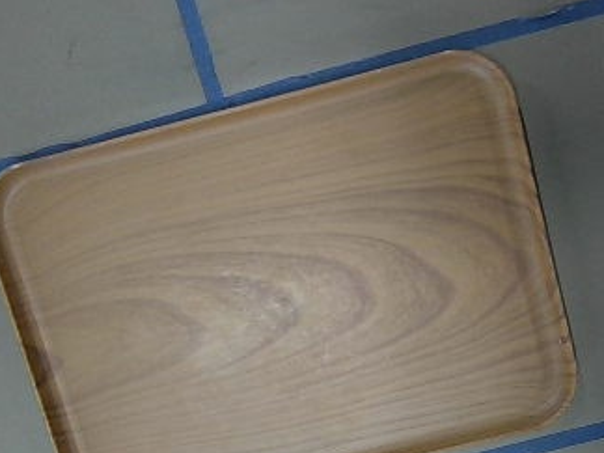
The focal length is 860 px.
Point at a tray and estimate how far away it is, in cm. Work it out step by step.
Pixel: (295, 288)
Endpoints: (28, 359), (542, 226)
Span in the image = sqrt((542 - 28)**2 + (359 - 226)**2) = 531 px
Real span ~ 30.9 cm
Distance = focal length * real span / span in the image = 860 * 30.9 / 531 = 50.0 cm
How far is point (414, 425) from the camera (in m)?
0.52
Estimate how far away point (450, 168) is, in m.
0.49
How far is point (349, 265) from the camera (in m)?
0.50
